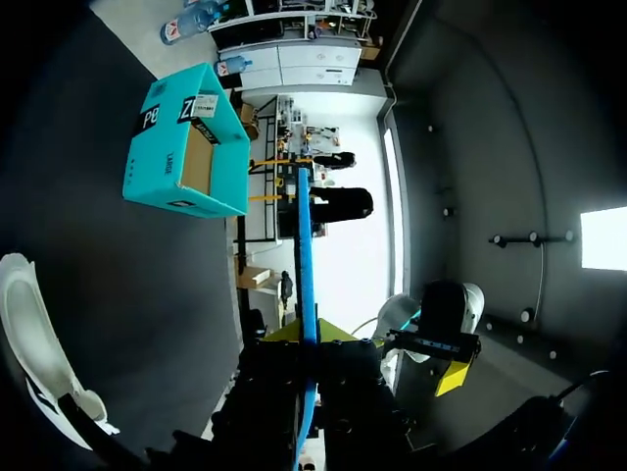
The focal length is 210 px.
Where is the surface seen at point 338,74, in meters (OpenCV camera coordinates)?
(0.396, -2.464, 2.319)

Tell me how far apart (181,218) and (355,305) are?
10.232ft

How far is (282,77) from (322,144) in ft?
4.453

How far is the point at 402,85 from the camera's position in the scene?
8.535ft

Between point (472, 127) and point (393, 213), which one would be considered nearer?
point (472, 127)

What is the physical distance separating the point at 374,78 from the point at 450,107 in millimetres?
1418

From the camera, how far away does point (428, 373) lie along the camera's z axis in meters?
2.788

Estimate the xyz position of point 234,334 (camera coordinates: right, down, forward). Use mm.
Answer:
(-362, 438, 854)

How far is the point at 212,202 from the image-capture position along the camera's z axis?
41.2 cm

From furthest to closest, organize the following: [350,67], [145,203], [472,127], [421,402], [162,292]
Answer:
[421,402] → [350,67] → [472,127] → [162,292] → [145,203]

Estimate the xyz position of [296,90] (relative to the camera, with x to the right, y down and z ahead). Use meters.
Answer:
(-0.240, -2.330, 2.607)

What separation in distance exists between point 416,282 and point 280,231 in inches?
86.80

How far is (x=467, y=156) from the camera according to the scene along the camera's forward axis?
208.5cm

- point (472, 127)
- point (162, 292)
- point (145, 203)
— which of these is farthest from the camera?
point (472, 127)

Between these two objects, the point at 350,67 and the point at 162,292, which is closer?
the point at 162,292

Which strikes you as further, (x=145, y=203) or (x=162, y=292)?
(x=162, y=292)

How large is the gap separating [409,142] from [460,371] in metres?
3.628

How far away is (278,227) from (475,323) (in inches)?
102.45

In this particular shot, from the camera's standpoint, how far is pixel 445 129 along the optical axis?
7.928ft

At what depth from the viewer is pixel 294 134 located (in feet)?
10.342

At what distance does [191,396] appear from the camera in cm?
39.2

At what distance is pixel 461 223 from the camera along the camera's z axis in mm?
2429

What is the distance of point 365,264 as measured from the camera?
3.238 meters
